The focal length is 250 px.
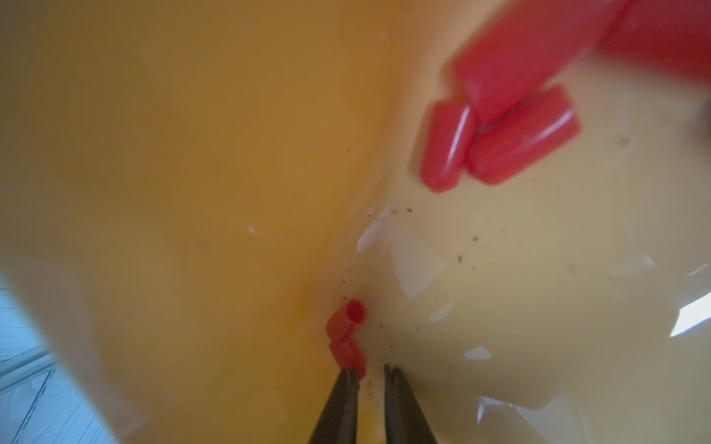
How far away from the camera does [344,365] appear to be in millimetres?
106

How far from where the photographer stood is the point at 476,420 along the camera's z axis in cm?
8.9

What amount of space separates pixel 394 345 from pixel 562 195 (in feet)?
0.25

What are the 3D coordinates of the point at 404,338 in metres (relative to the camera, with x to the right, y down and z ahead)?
(0.020, 0.045, 0.100)

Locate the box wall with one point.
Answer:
(192, 153)

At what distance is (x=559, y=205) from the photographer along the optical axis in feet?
0.20

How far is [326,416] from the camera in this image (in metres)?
0.07

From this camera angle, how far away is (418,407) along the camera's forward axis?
0.07m

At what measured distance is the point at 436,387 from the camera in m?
0.09

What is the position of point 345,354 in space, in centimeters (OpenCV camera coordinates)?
(-0.4, 5.4, 10.5)

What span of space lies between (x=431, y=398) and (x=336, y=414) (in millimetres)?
46

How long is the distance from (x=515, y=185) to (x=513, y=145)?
1.2cm

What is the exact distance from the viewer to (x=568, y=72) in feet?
0.18

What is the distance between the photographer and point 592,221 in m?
0.06

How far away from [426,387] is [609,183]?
0.279 ft
